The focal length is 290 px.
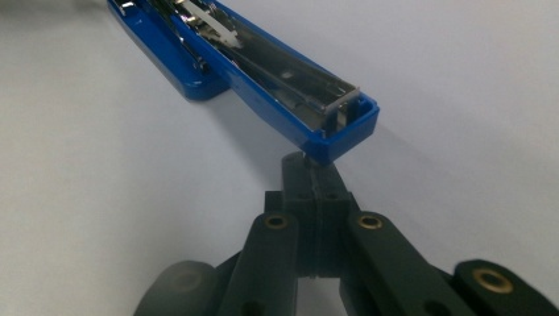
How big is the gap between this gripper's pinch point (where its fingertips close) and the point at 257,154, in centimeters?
2.9

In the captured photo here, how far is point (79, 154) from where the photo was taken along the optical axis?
0.14 meters

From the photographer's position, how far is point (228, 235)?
11.4 centimetres

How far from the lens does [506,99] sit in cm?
14.6

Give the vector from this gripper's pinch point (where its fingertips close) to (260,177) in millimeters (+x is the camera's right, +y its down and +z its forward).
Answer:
(-17, 2, 14)

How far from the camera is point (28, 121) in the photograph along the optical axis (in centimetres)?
14.7

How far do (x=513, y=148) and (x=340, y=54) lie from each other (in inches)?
3.86

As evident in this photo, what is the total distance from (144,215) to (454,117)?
15.1 cm

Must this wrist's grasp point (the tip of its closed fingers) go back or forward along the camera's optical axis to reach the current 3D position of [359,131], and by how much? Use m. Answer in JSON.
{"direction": "back", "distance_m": 0.035}

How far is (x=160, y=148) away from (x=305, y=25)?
0.388ft

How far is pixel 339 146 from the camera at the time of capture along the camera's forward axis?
77 mm

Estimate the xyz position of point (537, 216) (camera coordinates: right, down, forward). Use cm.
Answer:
(10.3, 2.4, 11.4)

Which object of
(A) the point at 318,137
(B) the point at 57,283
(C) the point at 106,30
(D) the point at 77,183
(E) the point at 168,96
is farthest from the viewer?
(C) the point at 106,30

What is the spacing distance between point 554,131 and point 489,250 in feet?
0.25

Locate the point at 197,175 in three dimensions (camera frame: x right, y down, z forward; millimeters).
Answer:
(-37, 8, 128)

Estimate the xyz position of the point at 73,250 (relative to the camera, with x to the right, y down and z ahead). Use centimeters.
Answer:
(-8.1, 3.7, 11.2)

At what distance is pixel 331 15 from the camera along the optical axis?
188mm

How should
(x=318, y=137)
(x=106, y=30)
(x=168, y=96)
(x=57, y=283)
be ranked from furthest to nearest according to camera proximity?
1. (x=106, y=30)
2. (x=168, y=96)
3. (x=57, y=283)
4. (x=318, y=137)

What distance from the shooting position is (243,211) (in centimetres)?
11.9

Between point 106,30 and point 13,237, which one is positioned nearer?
point 13,237

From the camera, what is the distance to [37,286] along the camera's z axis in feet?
0.35

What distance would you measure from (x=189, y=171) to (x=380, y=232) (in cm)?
9.0

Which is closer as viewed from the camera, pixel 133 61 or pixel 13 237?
pixel 13 237

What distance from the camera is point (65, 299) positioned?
4.06 inches

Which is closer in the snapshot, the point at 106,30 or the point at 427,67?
the point at 427,67

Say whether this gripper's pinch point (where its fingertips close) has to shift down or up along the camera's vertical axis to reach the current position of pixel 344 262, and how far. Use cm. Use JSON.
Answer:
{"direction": "down", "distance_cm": 2.1}

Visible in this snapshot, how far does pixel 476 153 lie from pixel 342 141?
0.09 metres
